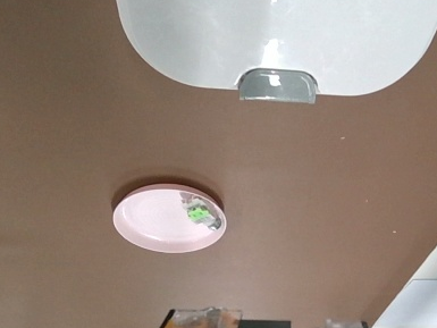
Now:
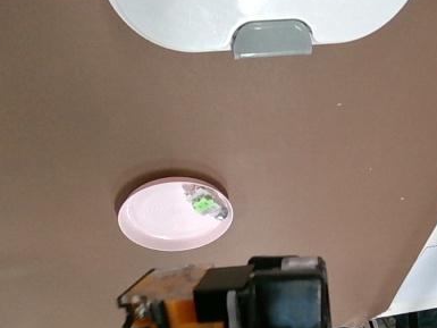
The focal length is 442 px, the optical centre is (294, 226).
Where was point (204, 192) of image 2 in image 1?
[201, 202]
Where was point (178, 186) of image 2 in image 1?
[176, 193]
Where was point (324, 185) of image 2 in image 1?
[318, 210]
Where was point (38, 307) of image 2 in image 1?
[24, 286]
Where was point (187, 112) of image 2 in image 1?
[193, 127]
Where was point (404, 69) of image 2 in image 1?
[410, 114]
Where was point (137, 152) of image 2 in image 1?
[140, 157]
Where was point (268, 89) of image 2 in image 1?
[275, 115]
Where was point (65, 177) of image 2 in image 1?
[66, 171]
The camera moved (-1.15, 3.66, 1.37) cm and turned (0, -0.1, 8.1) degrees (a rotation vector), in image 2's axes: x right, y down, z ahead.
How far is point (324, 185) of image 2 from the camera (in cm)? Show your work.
In image 1: (318, 210)
Lens distortion: small
With the camera's turn undone = (318, 210) rotated by (0, 0.1, -8.1) degrees = (316, 207)
Shift in y = 207 - 185 = 22 px
Pixels from centre = 207 - 226 = -19 px
Depth = (focal length × move down - pixels from centre × move ahead) / shift = (442 × 3.66 - (-19) × 1.37) / 22 = (1617.72 - (-26.03)) / 22 = 1643.75 / 22 = 74.7 cm
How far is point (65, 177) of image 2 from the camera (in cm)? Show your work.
In image 1: (66, 171)
Lens distortion: small
With the camera's turn undone = (66, 171) rotated by (0, 0.1, -8.1) degrees = (62, 204)
Shift in y = 204 - 177 = 27 px
Pixels from centre = 204 - 226 = -22 px
Depth = (focal length × move down - pixels from centre × move ahead) / shift = (442 × 3.66 - (-22) × 1.37) / 27 = (1617.72 - (-30.14)) / 27 = 1647.86 / 27 = 61.0 cm
